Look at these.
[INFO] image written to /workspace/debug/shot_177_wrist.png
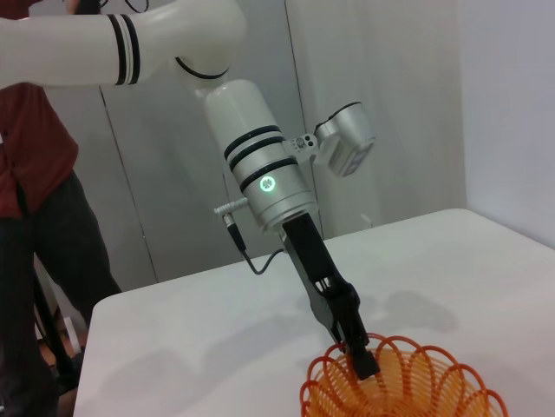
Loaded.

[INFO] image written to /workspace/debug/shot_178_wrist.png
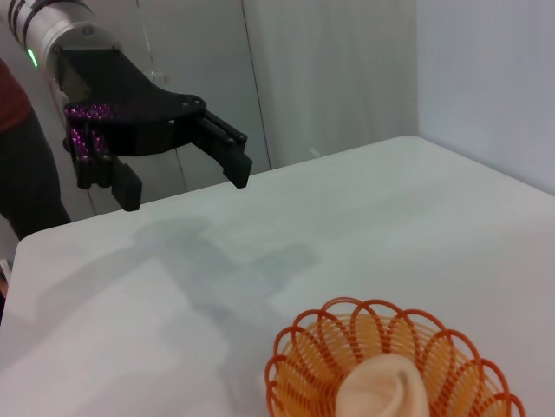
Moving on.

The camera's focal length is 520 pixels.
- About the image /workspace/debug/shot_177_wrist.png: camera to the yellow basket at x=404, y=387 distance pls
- 1.4 ft, roughly.
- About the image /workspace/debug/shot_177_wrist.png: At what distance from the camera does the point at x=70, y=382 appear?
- Roughly 5.7 ft from the viewpoint.
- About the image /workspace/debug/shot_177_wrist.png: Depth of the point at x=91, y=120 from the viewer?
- 5.9 ft, roughly.
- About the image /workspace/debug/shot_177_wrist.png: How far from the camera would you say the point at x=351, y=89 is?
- Roughly 4.8 ft.
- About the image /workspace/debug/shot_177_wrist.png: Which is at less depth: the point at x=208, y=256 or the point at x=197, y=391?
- The point at x=197, y=391 sits closer.
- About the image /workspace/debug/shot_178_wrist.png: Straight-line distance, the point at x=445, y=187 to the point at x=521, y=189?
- They're about 0.3 ft apart.
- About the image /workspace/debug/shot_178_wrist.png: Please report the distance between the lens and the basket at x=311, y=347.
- The depth is 1.2 ft.
